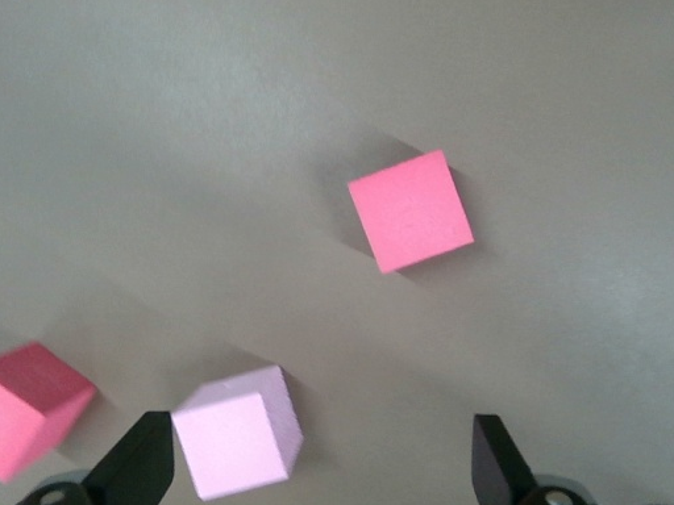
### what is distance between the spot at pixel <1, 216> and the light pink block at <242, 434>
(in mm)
approximately 257 mm

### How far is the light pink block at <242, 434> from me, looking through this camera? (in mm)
approximately 333 mm

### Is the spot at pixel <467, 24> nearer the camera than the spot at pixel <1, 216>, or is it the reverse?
the spot at pixel <467, 24>

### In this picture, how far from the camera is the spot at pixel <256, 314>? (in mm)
approximately 387 mm

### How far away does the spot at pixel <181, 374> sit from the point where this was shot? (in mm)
approximately 399 mm

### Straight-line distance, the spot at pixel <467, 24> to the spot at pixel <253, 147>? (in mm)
approximately 174 mm

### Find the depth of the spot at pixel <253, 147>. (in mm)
approximately 374 mm

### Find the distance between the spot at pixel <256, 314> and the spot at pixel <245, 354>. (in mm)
approximately 32 mm

